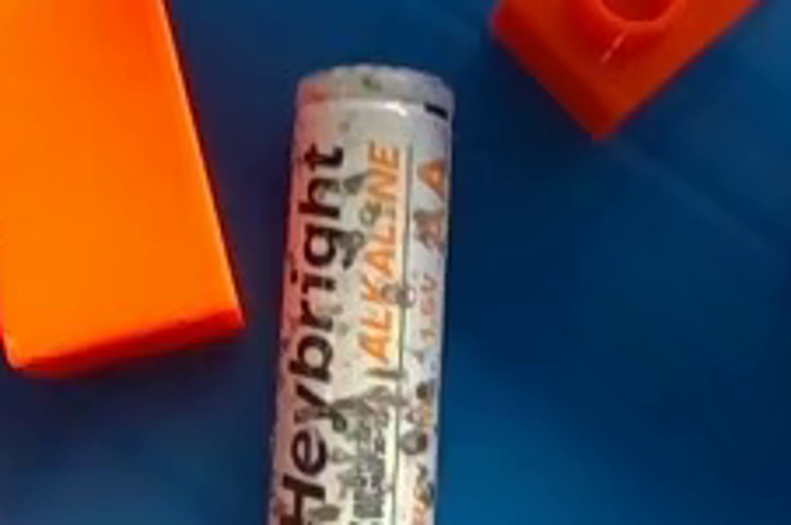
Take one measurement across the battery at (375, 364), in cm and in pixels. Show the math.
Actual size: about 1.3 cm
Edges: (281, 360), (438, 367)
Size in the image = sqrt((438 - 281)^2 + (367 - 360)^2) = 157 px
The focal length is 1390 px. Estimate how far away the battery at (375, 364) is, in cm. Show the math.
Depth = focal length * actual size / size in the image = 1390 * 1.3 / 157 = 11.5 cm
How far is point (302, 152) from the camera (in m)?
0.12
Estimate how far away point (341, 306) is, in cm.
11.7
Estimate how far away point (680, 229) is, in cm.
13.2
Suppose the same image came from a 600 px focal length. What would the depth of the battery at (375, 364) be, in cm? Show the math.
Depth = focal length * actual size / size in the image = 600 * 1.3 / 157 = 5.0 cm
